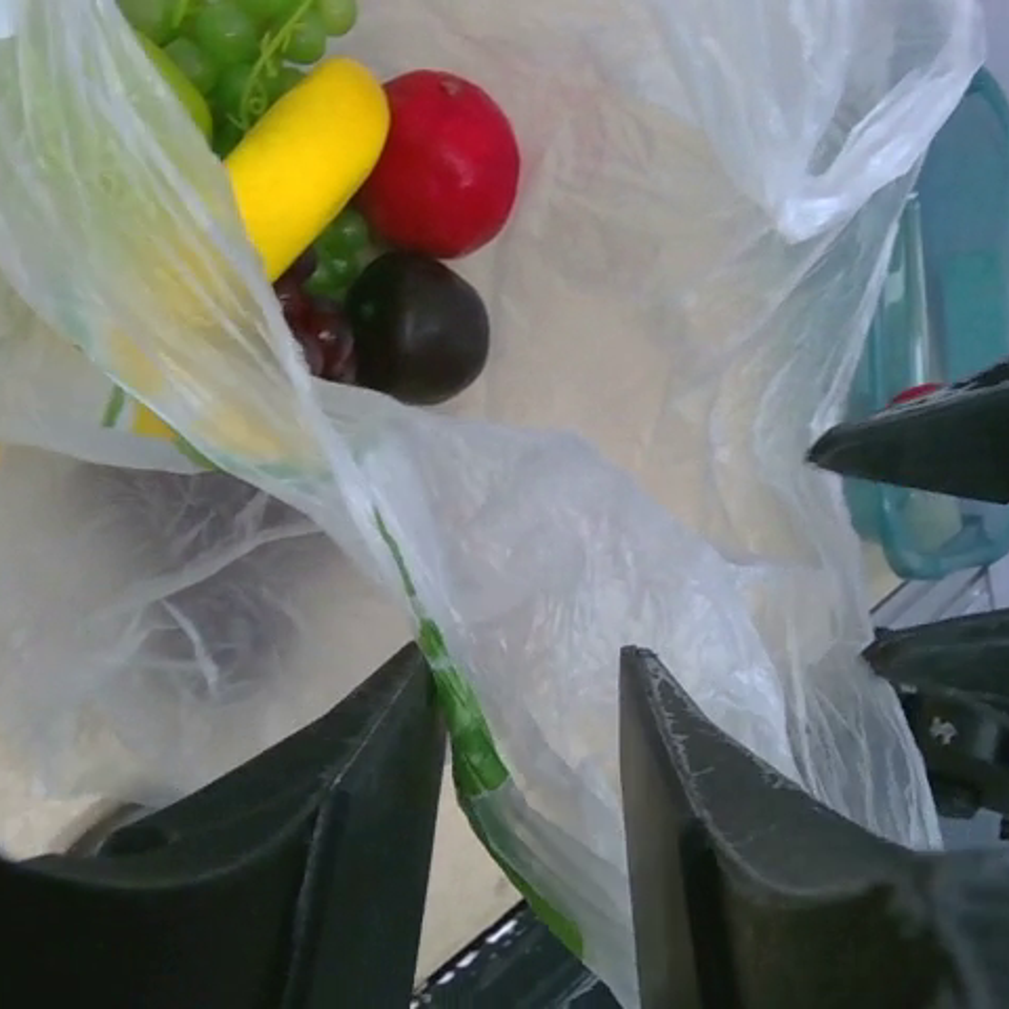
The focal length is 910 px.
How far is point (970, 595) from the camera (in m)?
0.824
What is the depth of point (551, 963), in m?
0.478
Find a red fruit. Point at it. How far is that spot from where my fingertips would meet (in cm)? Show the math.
Where the fingertips would meet: pixel (530, 661), depth ≈ 14.8 cm
Red fruit: pixel (442, 165), depth ≈ 35.3 cm
Forward = object depth − fingertip depth = 35.3 − 14.8 = 20.5 cm
Right of the fingertips ≈ -4.6 cm
Down from the fingertips ≈ -16.0 cm
Total distance = √(forward² + right² + down²) = √(20.5² + (-4.6)² + (-16.0)²) = 26.4 cm
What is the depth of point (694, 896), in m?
0.066
